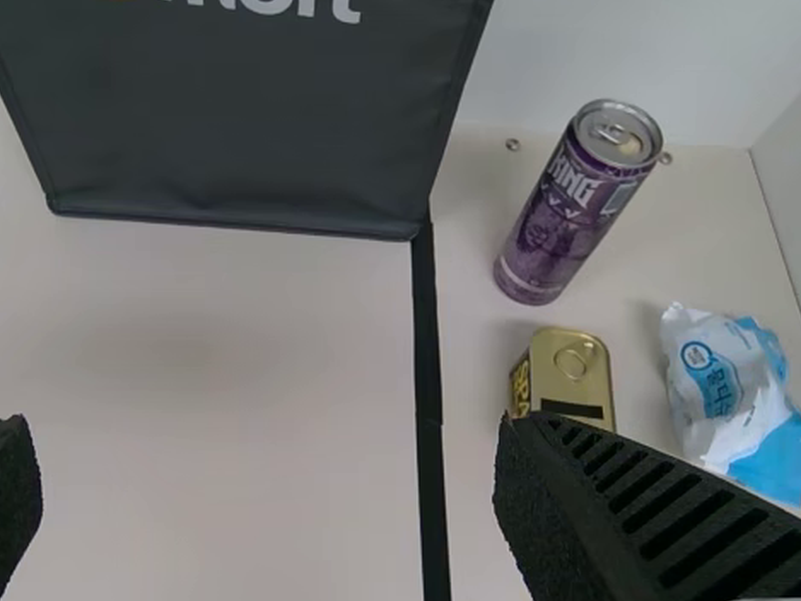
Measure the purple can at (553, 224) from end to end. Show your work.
True span ≈ 15.5 cm
Opposite edges: (506, 292), (638, 107)
Span in pixels = √((638 - 506)² + (292 - 107)²) = 227 px
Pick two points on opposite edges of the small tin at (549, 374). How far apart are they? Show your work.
True span ≈ 6.3 cm
Opposite edges: (513, 369), (610, 383)
Span in pixels = √((610 - 513)² + (383 - 369)²) = 98 px
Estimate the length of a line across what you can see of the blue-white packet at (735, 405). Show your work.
True span ≈ 7.6 cm
Opposite edges: (673, 421), (784, 394)
Span in pixels = √((784 - 673)² + (421 - 394)²) = 114 px
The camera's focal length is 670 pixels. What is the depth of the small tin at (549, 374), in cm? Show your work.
Depth = focal length · true span / span in pixels = 670 · 6.3 / 98 = 43.1 cm
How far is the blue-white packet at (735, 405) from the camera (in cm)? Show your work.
Depth = focal length · true span / span in pixels = 670 · 7.6 / 114 = 44.7 cm
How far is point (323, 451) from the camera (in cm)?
45.9
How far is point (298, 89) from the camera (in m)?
0.42
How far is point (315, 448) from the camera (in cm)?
45.9
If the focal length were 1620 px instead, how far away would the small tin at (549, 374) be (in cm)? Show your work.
Depth = focal length · true span / span in pixels = 1620 · 6.3 / 98 = 104.1 cm
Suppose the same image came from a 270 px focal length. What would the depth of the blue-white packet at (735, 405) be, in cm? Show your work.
Depth = focal length · true span / span in pixels = 270 · 7.6 / 114 = 18.0 cm
